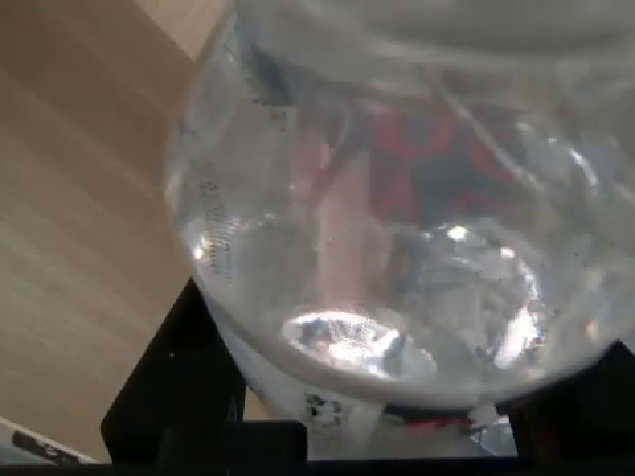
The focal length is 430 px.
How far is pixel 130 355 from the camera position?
0.475 meters

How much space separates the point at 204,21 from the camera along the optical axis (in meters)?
0.563

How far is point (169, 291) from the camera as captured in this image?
534 millimetres

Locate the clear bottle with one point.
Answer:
(431, 251)

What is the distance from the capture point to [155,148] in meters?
0.573

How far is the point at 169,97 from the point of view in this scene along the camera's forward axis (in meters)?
0.616
